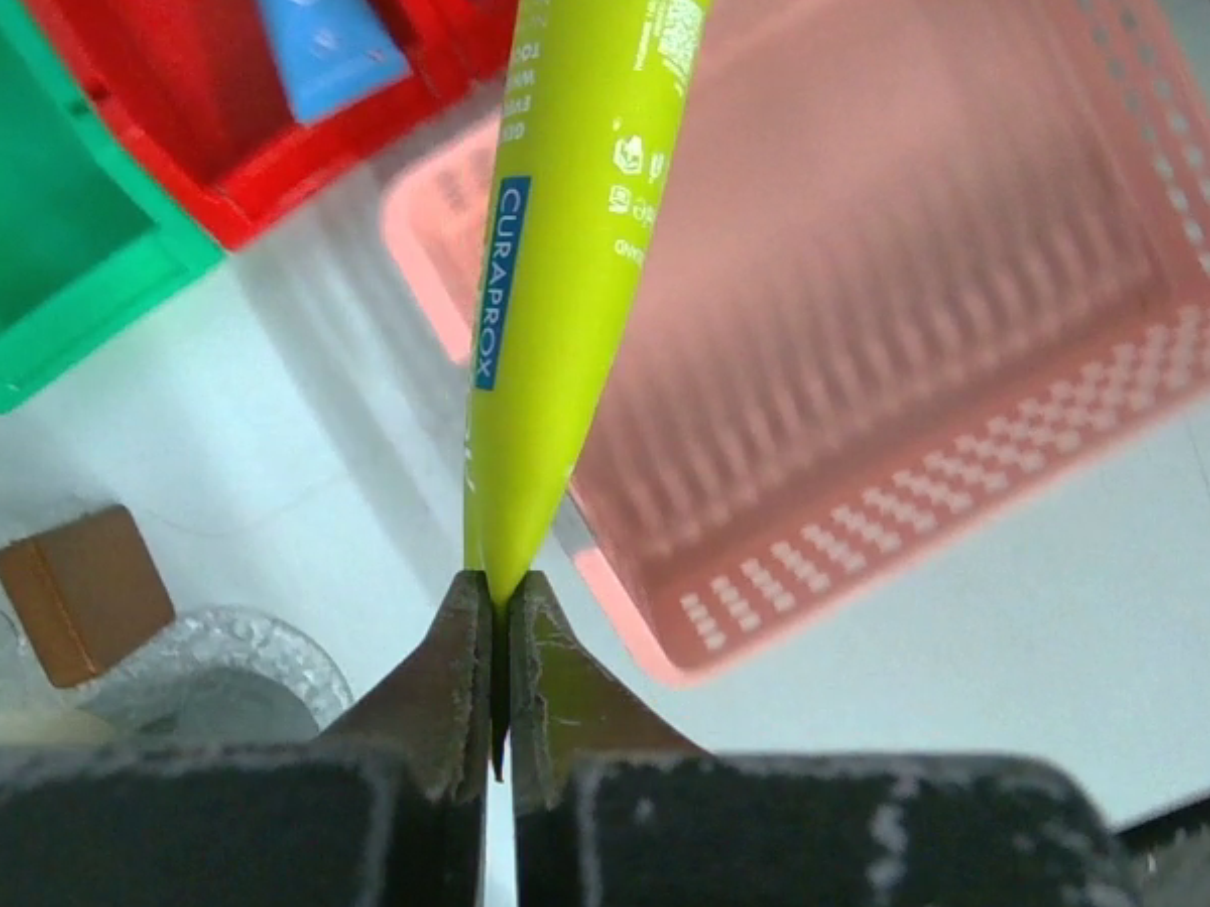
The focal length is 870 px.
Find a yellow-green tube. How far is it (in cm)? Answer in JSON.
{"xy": [603, 45], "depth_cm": 12.3}
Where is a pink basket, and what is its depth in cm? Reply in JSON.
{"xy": [979, 256], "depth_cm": 37.4}
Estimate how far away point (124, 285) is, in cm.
34.7
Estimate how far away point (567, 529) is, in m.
0.313
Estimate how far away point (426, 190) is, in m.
0.307
